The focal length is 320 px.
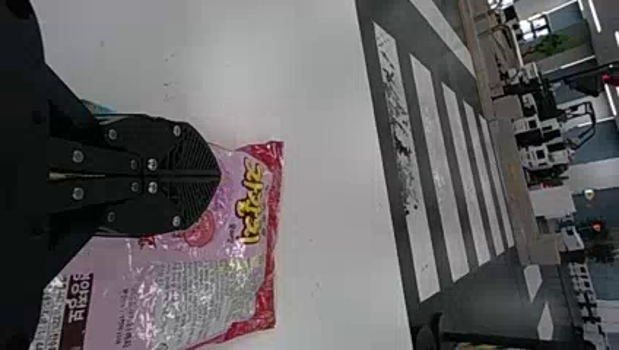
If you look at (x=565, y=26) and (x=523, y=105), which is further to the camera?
(x=565, y=26)

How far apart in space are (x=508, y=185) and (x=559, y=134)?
3.399 meters

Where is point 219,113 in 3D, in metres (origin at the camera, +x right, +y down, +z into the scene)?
(-0.097, -0.062, 0.324)

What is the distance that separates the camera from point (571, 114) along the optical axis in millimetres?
9245

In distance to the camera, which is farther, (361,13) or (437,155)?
(437,155)

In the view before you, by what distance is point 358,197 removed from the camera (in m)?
0.484

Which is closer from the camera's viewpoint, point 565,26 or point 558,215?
point 558,215

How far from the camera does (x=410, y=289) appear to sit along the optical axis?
2.155m

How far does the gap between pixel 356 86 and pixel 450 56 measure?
4.760m

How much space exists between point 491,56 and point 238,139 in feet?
26.954

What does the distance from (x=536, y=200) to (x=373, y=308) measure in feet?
27.320

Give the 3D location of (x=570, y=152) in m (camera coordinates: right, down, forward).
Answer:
(6.572, -0.548, 8.078)

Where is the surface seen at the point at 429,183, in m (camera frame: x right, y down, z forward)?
(1.042, 0.085, 2.862)

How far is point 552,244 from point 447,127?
3.473m

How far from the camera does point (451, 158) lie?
3.561 metres

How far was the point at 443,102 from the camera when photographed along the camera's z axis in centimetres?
376.7

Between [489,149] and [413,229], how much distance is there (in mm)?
3827

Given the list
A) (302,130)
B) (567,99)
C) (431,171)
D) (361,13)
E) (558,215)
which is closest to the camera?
(302,130)

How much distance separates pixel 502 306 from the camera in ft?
12.801

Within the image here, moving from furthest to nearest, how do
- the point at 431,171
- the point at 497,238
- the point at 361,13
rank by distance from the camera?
the point at 497,238 → the point at 431,171 → the point at 361,13

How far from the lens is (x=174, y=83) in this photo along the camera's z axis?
0.292m

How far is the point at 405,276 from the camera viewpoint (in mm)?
2136

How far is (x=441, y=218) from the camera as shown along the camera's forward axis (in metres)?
2.891
